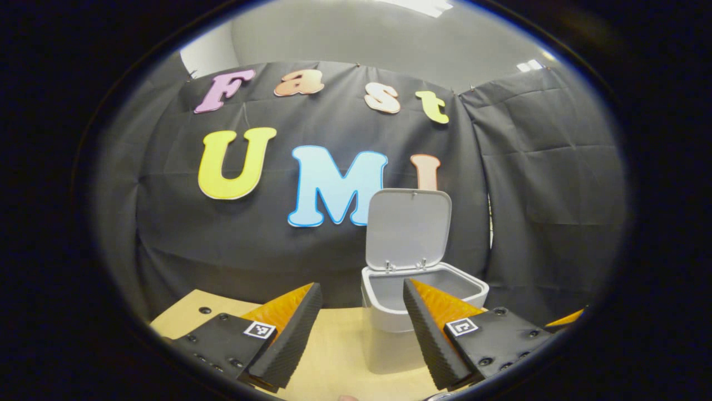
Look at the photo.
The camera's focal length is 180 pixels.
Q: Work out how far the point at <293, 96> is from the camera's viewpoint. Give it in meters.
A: Around 0.646m
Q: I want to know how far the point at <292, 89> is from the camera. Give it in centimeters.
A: Around 64.2cm
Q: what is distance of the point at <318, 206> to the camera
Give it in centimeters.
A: Around 62.8cm
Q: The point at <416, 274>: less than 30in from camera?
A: Yes
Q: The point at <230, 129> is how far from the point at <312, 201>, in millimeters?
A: Around 528mm
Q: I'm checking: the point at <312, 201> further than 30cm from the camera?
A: Yes
